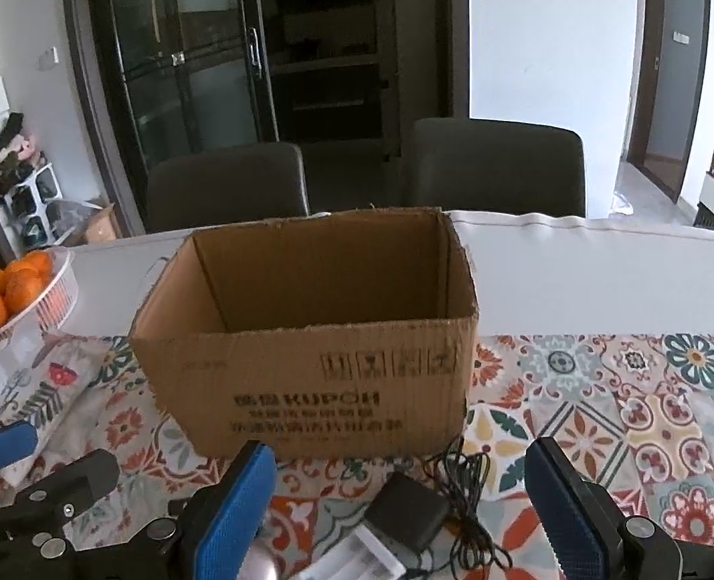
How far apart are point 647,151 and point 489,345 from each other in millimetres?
3757

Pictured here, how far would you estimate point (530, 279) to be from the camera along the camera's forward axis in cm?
49.7

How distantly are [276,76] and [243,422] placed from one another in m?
3.33

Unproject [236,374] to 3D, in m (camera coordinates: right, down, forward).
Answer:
(-0.078, 0.052, 0.253)

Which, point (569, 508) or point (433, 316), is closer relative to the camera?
point (569, 508)

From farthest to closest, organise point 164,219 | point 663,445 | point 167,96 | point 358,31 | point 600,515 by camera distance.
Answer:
1. point 358,31
2. point 167,96
3. point 164,219
4. point 663,445
5. point 600,515

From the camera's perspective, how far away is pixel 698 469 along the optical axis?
0.25 m

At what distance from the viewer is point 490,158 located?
2.518 ft

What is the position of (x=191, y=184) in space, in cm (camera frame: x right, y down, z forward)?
(-33.0, -21.5, 76.0)

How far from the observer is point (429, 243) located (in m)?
0.35

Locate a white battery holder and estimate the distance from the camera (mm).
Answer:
(346, 578), 231 mm

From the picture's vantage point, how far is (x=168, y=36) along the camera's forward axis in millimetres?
1308

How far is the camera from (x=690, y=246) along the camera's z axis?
0.53 meters

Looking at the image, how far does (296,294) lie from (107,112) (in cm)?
171.3

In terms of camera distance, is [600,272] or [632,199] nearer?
[600,272]

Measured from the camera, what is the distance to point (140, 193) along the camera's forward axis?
173.1 centimetres

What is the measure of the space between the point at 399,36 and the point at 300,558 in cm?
161.5

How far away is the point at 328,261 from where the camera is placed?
36.9 centimetres
